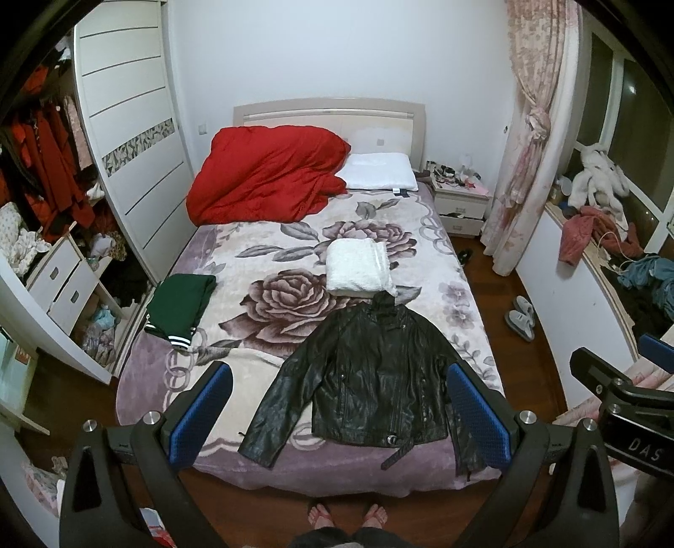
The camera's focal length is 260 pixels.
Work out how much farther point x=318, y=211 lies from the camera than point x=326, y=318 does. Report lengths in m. around 0.49 m
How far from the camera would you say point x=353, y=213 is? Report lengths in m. around 1.45 m
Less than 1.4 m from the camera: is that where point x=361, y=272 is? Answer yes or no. yes
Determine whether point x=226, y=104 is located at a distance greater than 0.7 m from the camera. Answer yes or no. yes
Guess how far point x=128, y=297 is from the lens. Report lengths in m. around 1.55 m
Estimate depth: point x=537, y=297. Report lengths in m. around 1.52 m
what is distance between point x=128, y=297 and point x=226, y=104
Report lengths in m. around 1.70 m
